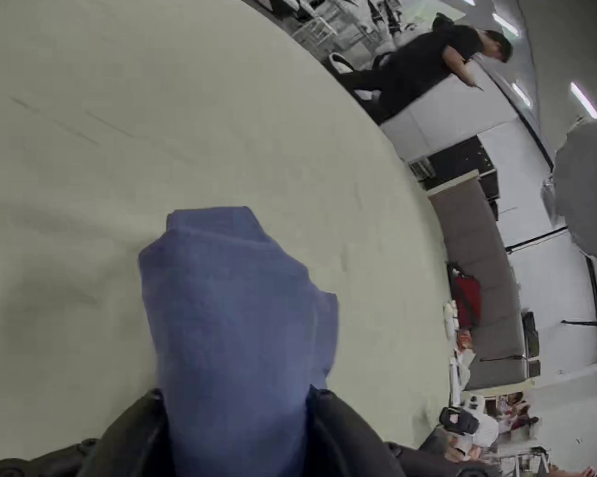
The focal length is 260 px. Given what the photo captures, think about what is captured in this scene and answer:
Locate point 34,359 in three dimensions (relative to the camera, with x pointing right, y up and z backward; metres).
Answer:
(-0.135, -0.061, -0.075)

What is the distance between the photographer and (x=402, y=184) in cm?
87.3

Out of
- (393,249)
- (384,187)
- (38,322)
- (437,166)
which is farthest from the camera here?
(437,166)

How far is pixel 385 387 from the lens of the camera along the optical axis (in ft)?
1.079

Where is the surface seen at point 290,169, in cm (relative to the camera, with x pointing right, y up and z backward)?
(-0.8, 9.0, -33.6)

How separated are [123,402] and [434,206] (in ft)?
5.384

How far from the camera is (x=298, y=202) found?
0.319 metres

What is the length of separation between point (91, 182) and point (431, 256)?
91.3 centimetres

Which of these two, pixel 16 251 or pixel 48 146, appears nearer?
pixel 16 251

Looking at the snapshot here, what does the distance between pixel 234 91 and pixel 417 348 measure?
551mm

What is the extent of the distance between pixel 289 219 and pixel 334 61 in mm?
2618

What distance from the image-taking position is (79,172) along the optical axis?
136 mm

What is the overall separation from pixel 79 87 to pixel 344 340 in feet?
1.260

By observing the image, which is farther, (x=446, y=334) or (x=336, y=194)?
(x=446, y=334)

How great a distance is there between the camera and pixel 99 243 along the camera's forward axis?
132 mm

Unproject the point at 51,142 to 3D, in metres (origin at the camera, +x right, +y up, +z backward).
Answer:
(-0.175, 0.080, -0.124)

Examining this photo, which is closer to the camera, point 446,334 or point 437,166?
point 446,334

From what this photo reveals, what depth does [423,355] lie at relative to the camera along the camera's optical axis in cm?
49.2

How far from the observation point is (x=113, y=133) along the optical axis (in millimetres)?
168

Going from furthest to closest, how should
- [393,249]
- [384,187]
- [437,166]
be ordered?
[437,166] → [384,187] → [393,249]

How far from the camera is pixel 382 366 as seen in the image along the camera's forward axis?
13.23 inches

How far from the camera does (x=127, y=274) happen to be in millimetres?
139

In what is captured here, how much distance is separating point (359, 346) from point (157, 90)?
0.378 meters
